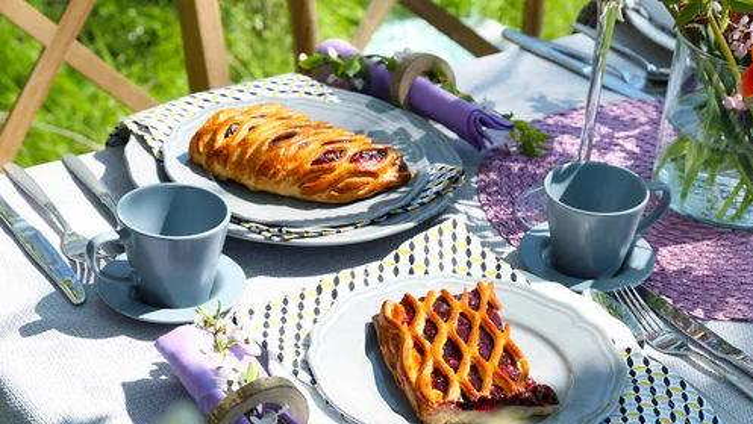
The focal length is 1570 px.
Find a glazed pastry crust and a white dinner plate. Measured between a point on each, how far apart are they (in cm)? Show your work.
Glazed pastry crust: at (296, 155), depth ≈ 117.9 cm
White dinner plate: at (367, 233), depth ≈ 113.8 cm
Offset across the image ≈ 8.3 cm
Depth offset = 117.9 − 113.8 = 4.1 cm
Total distance = √(offset across the image² + depth offset²) = √(8.3² + 4.1²) = 9.3 cm
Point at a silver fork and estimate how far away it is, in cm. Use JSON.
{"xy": [685, 350], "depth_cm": 105.1}
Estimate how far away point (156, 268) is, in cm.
103.3
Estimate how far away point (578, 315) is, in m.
1.04
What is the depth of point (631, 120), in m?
1.36
